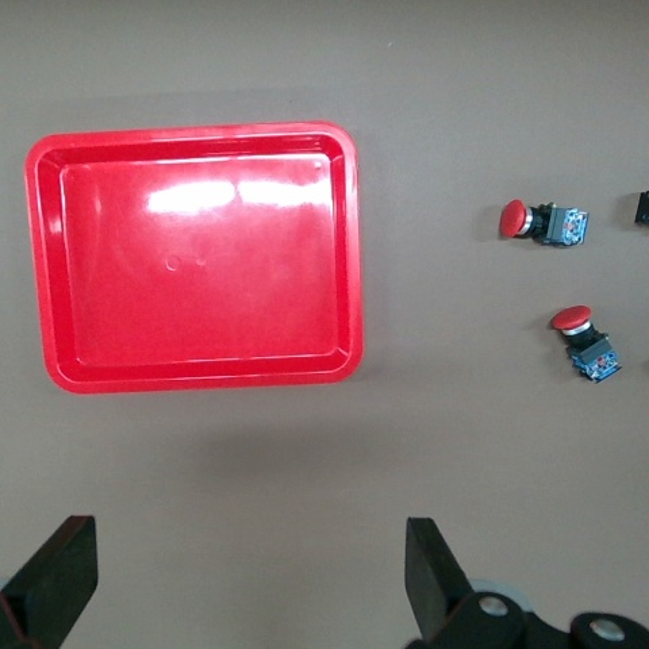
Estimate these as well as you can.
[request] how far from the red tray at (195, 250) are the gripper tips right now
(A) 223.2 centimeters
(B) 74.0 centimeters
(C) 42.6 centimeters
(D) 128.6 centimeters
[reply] C
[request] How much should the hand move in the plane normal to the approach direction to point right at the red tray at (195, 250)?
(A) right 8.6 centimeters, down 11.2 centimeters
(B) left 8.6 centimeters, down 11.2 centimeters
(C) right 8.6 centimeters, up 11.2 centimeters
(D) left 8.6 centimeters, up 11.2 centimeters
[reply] D
